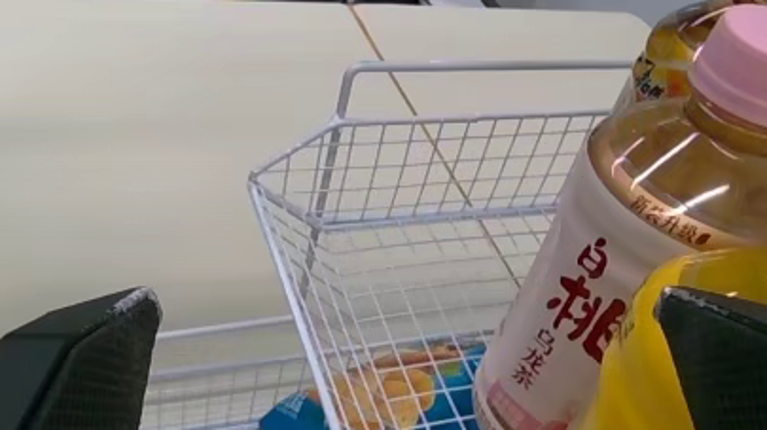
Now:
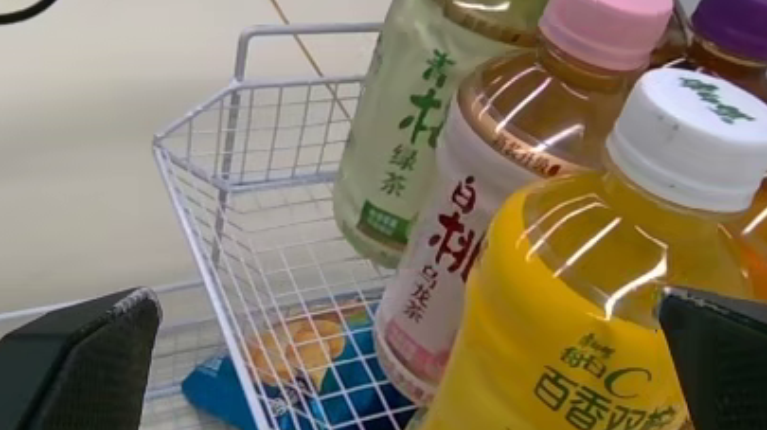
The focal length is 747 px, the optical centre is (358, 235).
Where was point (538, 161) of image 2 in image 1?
[685, 229]
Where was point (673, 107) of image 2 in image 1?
out of view
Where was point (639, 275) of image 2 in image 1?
out of view
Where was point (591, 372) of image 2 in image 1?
out of view
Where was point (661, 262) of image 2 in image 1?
out of view
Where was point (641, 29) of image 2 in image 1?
out of view
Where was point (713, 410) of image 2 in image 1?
on the gripper
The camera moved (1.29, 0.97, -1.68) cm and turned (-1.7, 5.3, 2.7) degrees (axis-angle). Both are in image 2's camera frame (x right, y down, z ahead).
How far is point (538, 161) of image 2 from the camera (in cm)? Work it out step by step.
Match in image 1: (685, 229)
Lens distortion: small
Without the rotation = (685, 229) rotated by (1.7, -5.3, -2.7) degrees = (605, 194)
Shift in x = 605 - 538 = 67 px
Pixels from centre = 605 - 358 = 247 px
Depth = (focal length * move right - pixels from centre * move ahead) / shift = (747 * 1.29 - 247 * (-1.68)) / 67 = (963.63 - (-414.96)) / 67 = 1378.59 / 67 = 20.6 cm
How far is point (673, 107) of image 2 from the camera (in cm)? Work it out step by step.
Match in image 1: out of view, so can't triangulate
Depth: about 14.5 cm
